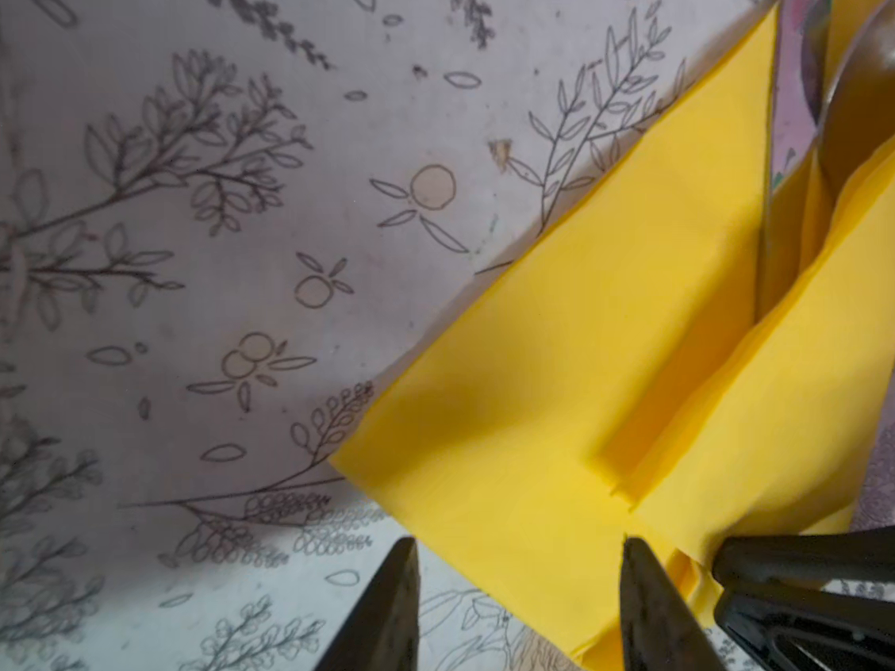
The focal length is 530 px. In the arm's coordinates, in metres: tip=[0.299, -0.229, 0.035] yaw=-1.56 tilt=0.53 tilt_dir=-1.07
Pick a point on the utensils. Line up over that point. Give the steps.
Utensils: at (886, 53)
Where the gripper would land: (466, 491)
Gap right in the picture ≈ 0.109 m
Gap up in the picture ≈ 0.088 m
Picture right, in the arm's axes = (cos(yaw), sin(yaw)) = (cos(-1.56), sin(-1.56)) = (0.011, -1.000)
Picture up, in the arm's axes = (-sin(yaw), cos(yaw)) = (1.000, 0.011)
Move = gap right · picture right + gap up · picture up = 0.109 · (0.011, -1.000) + 0.088 · (1.000, 0.011) = (0.089, -0.108) m
Goal = tip + move = (0.299, -0.229) + (0.089, -0.108) = (0.388, -0.337) m
Distance to move = √(0.089² + (-0.108)²) = 0.140 m
Lined up already (within 0.02 m)? 0.140 ≥ 0.02, so no
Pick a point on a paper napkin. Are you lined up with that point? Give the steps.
Paper napkin: at (566, 389)
Where the gripper would land: (466, 491)
Gap right in the picture ≈ 0.025 m
Gap up in the picture ≈ 0.017 m
Picture right, in the arm's axes = (cos(yaw), sin(yaw)) = (cos(-1.56), sin(-1.56)) = (0.011, -1.000)
Picture up, in the arm's axes = (-sin(yaw), cos(yaw)) = (1.000, 0.011)
Move = gap right · picture right + gap up · picture up = 0.025 · (0.011, -1.000) + 0.017 · (1.000, 0.011) = (0.017, -0.025) m
Goal = tip + move = (0.299, -0.229) + (0.017, -0.025) = (0.316, -0.254) m
Distance to move = √(0.017² + (-0.025)²) = 0.030 m
Lined up (within 0.02 m)? 0.030 ≥ 0.02, so no
